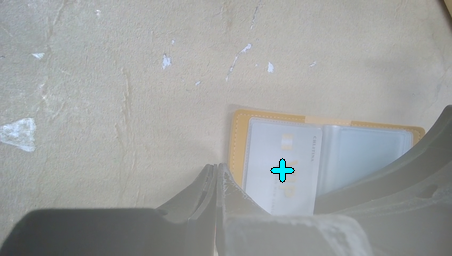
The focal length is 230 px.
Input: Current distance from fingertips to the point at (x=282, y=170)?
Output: Looks like 1.8 in.
